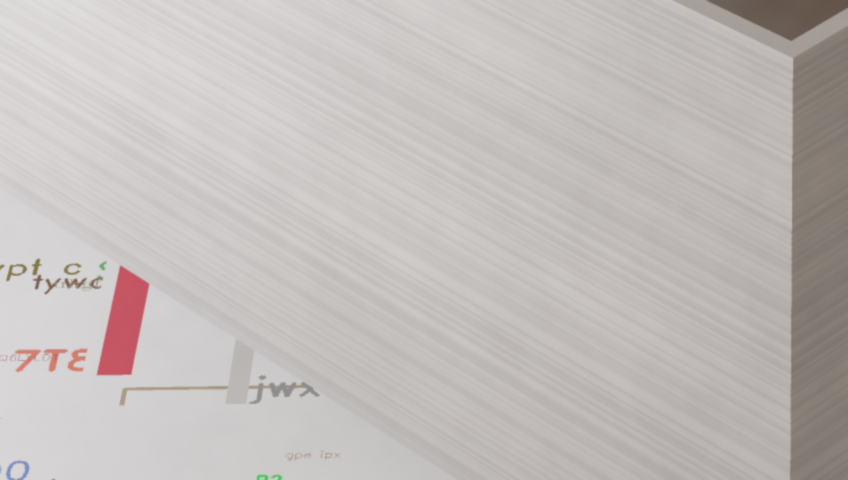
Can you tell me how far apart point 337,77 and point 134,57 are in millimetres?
112

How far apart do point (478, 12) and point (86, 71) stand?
0.744ft

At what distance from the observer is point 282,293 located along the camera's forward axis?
111.1 centimetres

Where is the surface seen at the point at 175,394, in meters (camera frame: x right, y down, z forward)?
(-0.083, 0.052, 1.125)

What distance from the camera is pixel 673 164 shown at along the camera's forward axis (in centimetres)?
92.2

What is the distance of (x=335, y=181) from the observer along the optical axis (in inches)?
41.59

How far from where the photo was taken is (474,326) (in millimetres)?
1033

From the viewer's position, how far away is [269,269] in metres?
1.111

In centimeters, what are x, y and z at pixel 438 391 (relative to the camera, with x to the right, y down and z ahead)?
(0.5, 4.8, 106.5)

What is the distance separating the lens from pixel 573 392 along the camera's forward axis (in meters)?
1.008

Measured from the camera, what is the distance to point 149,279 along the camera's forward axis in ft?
3.859

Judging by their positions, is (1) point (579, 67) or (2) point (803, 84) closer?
(2) point (803, 84)

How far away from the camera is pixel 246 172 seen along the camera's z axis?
1.095m

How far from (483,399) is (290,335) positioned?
0.320ft

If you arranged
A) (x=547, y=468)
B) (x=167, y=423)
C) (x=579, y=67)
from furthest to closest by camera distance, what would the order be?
(x=167, y=423) → (x=547, y=468) → (x=579, y=67)

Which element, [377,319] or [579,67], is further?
[377,319]

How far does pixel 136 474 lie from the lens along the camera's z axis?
109.2cm

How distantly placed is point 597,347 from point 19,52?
28.5cm

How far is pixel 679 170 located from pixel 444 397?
0.171 metres

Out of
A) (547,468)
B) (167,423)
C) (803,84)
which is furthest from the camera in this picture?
(167,423)

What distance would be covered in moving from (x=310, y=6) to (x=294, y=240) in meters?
0.098

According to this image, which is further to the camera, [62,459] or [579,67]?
[62,459]

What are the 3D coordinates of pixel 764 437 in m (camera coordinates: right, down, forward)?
(0.095, 0.055, 0.946)
